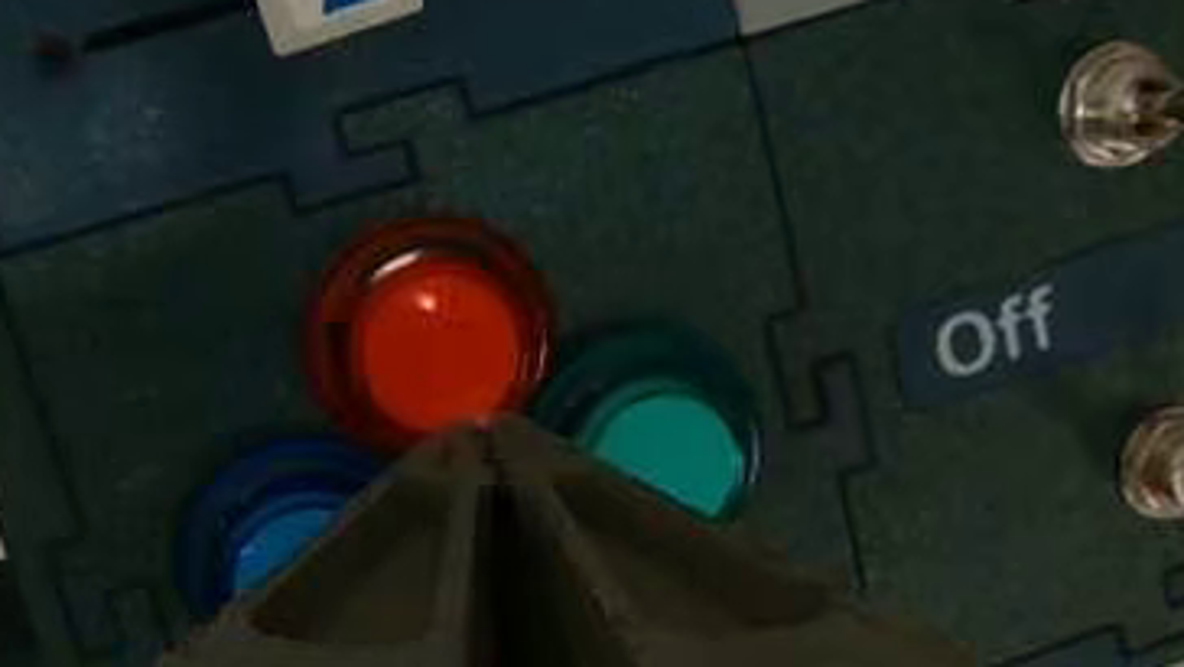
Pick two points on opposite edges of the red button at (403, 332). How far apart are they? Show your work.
True span ~ 3.2 cm
Opposite edges: (302, 365), (544, 287)
Apparent span = sqrt((544 - 302)**2 + (365 - 287)**2) = 254 px
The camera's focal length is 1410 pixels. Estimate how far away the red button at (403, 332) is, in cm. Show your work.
Depth = focal length * true span / apparent span = 1410 * 3.2 / 254 = 17.8 cm
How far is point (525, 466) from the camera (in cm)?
10.4
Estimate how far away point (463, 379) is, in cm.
17.4
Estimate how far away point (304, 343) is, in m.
0.179
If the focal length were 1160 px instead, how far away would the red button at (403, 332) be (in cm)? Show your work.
Depth = focal length * true span / apparent span = 1160 * 3.2 / 254 = 14.6 cm
